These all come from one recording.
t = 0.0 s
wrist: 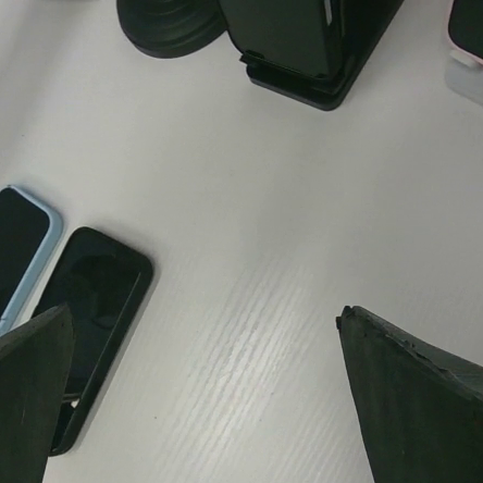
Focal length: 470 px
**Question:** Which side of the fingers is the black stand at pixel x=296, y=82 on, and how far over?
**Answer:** For the black stand at pixel x=296, y=82: 2.2 in to the right.

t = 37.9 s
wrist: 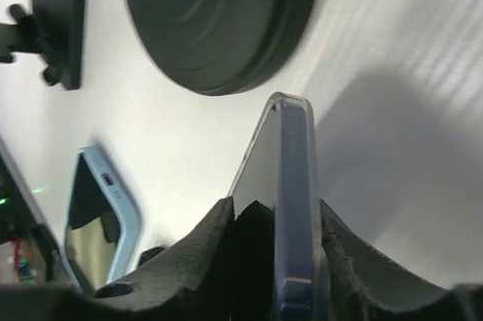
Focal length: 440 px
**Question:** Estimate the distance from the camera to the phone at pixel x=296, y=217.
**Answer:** Looks like 3.8 in.

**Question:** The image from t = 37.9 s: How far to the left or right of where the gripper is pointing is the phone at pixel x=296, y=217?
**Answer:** 0.2 in to the right to line up with the phone at pixel x=296, y=217.

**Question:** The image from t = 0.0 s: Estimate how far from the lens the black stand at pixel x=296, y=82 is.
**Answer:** The camera is 11.5 in from the black stand at pixel x=296, y=82.

